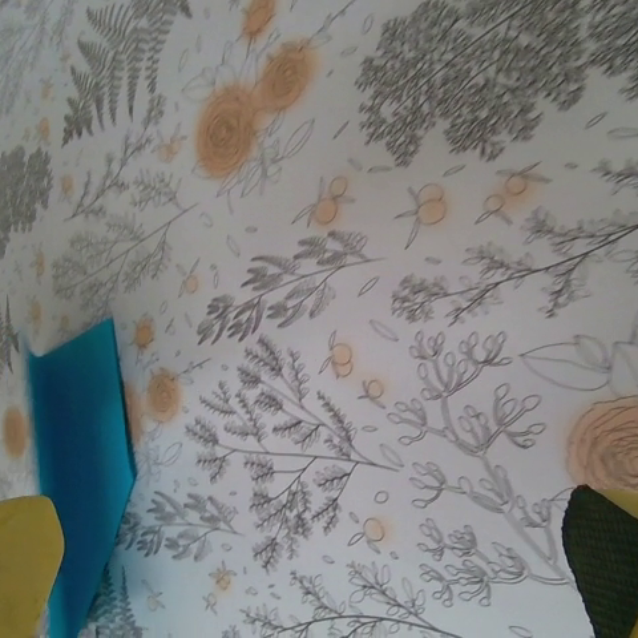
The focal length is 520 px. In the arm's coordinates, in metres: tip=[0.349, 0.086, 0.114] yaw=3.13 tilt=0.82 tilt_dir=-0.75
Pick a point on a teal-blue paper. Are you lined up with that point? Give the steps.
Teal-blue paper: pixel (85, 465)
Where the gripper would land if it went straight down: (501, 439)
Offset right in the picture ≈ -0.255 m
Offset up in the picture ≈ -0.037 m
Picture right, in the arm's axes = (cos(yaw), sin(yaw)) = (cos(3.13), sin(3.13)) = (-1.000, 0.012)
Picture up, in the arm's axes = (-sin(yaw), cos(yaw)) = (-0.012, -1.000)
Move = offset right * picture right + offset up * picture up = -0.255 * (-1.000, 0.012) + (-0.037) * (-0.012, -1.000) = (0.255, 0.034) m
New position = tip + move = (0.349, 0.086) + (0.255, 0.034) = (0.604, 0.120) m
Length of the move = sqrt(0.255^2 + 0.034^2) = 0.257 m
Lined up (within 0.02 m)? 0.257 >= 0.02, so no
